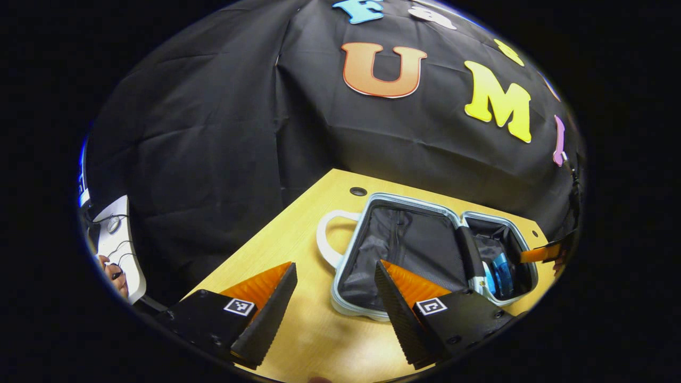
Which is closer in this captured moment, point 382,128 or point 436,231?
point 436,231

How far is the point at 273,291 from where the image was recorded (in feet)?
0.283

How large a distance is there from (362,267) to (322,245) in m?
0.064

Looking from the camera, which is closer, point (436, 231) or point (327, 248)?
point (327, 248)

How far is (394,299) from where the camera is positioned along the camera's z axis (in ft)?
0.272

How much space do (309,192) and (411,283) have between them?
39.0 centimetres

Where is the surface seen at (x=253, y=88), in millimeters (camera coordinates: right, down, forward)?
(-304, -423, 425)

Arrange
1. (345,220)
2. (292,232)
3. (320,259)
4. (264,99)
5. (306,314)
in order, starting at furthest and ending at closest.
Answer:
(264,99)
(345,220)
(292,232)
(320,259)
(306,314)

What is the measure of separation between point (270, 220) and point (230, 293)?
68.6 centimetres

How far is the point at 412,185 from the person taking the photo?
0.579 m

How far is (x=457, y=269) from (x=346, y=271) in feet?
0.589

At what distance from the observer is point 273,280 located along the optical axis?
102 millimetres

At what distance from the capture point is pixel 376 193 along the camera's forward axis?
36.0 cm

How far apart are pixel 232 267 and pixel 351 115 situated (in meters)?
0.580

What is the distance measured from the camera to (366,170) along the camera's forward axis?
614 mm

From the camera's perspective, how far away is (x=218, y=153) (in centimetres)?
46.8

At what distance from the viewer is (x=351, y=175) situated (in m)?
0.597

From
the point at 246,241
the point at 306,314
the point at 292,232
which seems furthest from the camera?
the point at 246,241

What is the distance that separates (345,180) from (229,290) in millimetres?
509

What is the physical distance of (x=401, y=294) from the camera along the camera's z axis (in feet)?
0.272

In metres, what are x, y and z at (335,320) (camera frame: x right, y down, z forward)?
(-0.005, 0.186, 0.159)

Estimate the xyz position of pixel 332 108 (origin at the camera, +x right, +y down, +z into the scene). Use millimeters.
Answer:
(-24, -339, 527)
